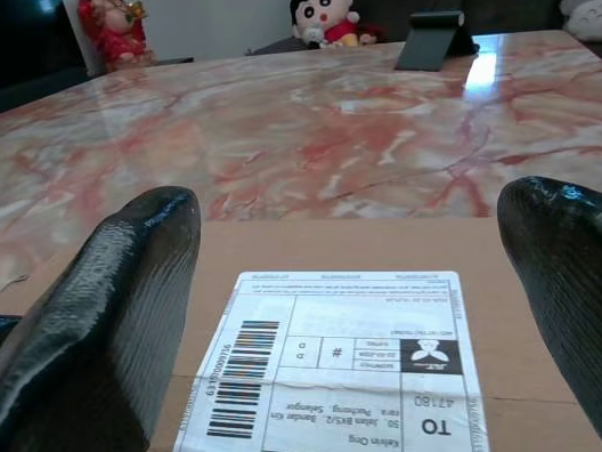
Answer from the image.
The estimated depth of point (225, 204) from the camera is 327 millimetres.
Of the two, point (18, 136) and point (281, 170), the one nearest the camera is point (281, 170).
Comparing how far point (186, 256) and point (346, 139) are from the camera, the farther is point (346, 139).
